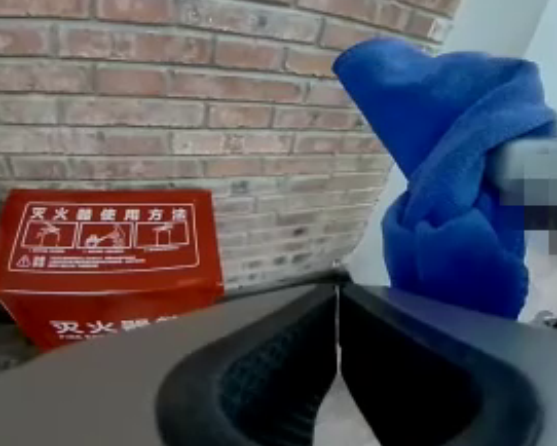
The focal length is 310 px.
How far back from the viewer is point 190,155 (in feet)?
1.95

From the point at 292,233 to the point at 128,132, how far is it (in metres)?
0.49

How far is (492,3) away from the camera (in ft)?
1.34

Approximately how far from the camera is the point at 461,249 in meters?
0.11

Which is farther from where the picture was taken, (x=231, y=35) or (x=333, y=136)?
(x=333, y=136)

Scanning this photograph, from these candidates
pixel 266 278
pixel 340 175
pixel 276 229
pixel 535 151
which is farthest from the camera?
pixel 266 278

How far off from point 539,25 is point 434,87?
0.51m

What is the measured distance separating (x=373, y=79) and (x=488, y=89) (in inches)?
2.47

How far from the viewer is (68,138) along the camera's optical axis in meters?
0.50

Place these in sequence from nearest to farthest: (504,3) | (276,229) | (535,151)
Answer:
(535,151), (504,3), (276,229)

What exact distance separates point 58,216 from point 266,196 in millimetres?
419

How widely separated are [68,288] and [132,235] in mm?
125

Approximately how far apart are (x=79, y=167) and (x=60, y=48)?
0.730ft

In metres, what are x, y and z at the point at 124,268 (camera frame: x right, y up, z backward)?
(-0.228, -0.073, -0.468)

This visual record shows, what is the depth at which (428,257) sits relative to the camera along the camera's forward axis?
0.12 meters

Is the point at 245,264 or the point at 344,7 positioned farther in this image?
the point at 245,264

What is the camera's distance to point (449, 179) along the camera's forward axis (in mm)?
109

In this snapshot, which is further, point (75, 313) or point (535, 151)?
point (75, 313)

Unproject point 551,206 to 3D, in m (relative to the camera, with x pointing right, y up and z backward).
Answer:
(0.112, 0.000, -0.101)

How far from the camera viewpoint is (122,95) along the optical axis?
47.0cm

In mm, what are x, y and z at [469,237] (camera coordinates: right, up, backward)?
(70, -8, -104)

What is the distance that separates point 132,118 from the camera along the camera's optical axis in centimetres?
50.4

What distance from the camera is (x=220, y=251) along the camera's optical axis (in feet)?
2.76
